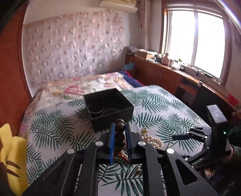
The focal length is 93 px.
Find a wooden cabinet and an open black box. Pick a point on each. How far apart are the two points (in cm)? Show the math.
Wooden cabinet: at (165, 75), depth ≈ 135.9 cm
Open black box: at (108, 108), depth ≈ 33.3 cm
Gap across the image ≈ 92.0 cm
Depth gap = 135.9 − 33.3 = 102.6 cm
Distance = √(gap across the image² + depth gap²) = √(92.0² + 102.6²) = 137.8 cm
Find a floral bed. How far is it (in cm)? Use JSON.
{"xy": [75, 89], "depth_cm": 106.1}
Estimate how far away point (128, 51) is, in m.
2.074
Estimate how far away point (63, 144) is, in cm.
20.7
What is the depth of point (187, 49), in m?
1.224
